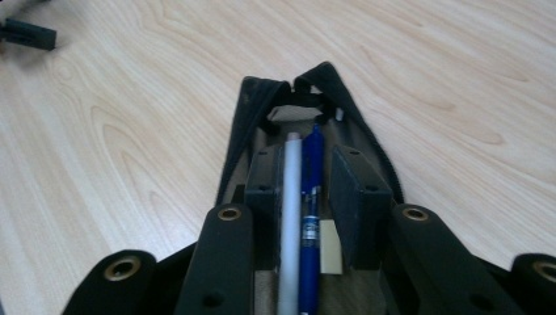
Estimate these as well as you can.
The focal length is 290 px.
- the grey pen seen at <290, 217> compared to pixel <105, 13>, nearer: grey pen seen at <290, 217>
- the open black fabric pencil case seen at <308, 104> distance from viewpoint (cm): 21.4
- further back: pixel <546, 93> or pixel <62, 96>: pixel <62, 96>
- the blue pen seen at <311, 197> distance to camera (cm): 19.8
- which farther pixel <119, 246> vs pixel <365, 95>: pixel <365, 95>
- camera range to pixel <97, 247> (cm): 21.2
